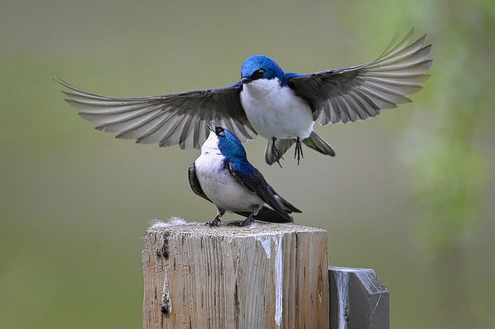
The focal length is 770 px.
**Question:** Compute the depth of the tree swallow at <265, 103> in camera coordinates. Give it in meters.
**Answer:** 0.61 metres

